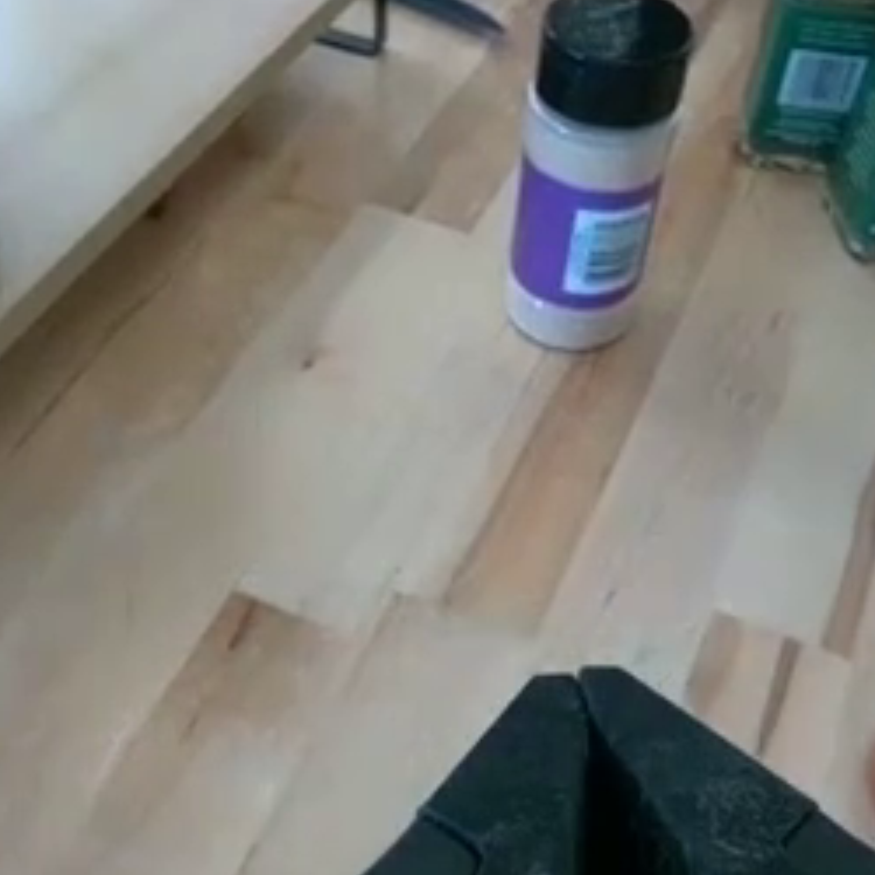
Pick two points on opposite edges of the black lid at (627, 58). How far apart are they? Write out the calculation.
True size ≈ 4.1 cm
Opposite edges: (540, 46), (682, 66)
Size in pixels = √((682 - 540)² + (66 - 46)²) = 143 px
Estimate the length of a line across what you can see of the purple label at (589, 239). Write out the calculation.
True size ≈ 4.4 cm
Opposite edges: (516, 228), (647, 249)
Size in pixels = √((647 - 516)² + (249 - 228)²) = 133 px
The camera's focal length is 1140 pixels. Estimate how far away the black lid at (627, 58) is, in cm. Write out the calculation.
Depth = focal length × true size / size in pixels = 1140 × 4.1 / 143 = 32.7 cm
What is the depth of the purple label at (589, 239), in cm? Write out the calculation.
Depth = focal length × true size / size in pixels = 1140 × 4.4 / 133 = 37.7 cm
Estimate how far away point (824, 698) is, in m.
0.326
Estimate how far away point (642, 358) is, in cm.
40.4
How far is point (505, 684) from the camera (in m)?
0.323
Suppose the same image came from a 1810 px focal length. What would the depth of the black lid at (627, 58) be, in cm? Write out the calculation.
Depth = focal length × true size / size in pixels = 1810 × 4.1 / 143 = 51.9 cm
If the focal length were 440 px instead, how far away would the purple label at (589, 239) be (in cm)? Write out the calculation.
Depth = focal length × true size / size in pixels = 440 × 4.4 / 133 = 14.6 cm
